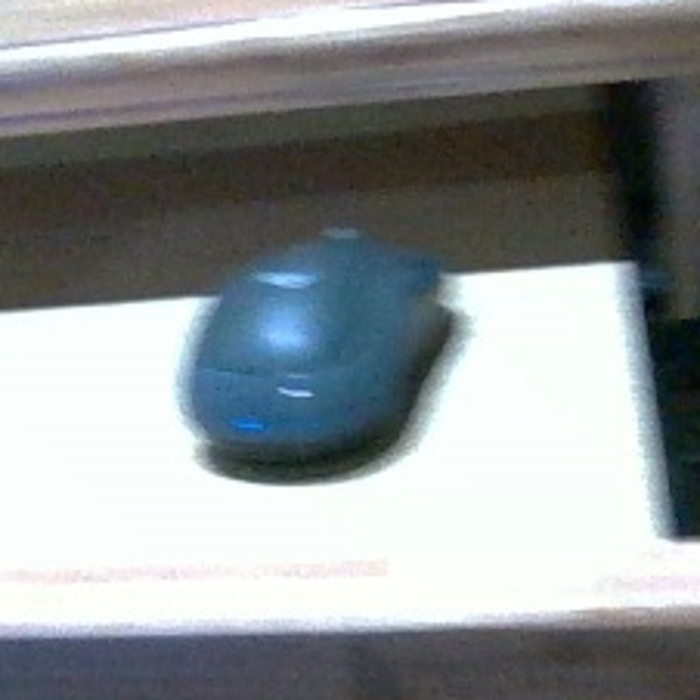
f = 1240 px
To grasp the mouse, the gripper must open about 6.6 centimetres.
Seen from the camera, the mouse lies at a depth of 29.1 centimetres.
